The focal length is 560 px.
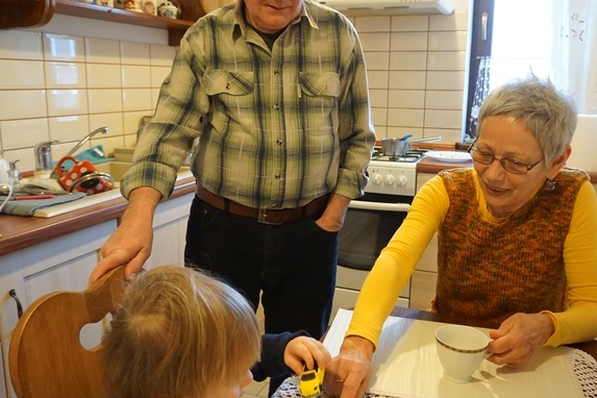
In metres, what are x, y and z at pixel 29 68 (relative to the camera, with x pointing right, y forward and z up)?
(-0.98, 2.04, 0.48)

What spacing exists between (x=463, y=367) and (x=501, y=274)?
1.29 ft

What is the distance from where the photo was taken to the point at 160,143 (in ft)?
4.42

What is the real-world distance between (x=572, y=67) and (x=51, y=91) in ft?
7.86

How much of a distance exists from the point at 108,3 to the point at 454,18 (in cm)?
174

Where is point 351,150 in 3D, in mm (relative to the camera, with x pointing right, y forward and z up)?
(149, 1550, 135)

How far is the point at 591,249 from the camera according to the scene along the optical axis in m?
1.14

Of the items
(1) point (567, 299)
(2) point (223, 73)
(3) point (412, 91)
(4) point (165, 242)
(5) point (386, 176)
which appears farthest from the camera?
(3) point (412, 91)

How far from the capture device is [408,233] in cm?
120

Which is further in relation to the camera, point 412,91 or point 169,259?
point 412,91

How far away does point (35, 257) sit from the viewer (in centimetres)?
153

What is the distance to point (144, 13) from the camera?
2356 mm

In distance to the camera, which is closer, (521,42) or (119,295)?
(119,295)

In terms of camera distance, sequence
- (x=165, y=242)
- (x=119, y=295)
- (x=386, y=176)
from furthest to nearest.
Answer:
1. (x=386, y=176)
2. (x=165, y=242)
3. (x=119, y=295)

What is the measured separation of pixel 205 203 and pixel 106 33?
1.30 metres

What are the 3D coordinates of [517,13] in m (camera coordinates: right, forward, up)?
(1.15, 2.90, 0.98)

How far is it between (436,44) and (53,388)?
2641mm

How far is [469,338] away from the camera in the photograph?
0.92 metres

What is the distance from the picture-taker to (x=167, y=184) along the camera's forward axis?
4.25 feet

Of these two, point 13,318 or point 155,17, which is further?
point 155,17

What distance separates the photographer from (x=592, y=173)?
94.9 inches

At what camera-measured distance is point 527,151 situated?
1.09 meters

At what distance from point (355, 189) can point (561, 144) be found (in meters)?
0.55
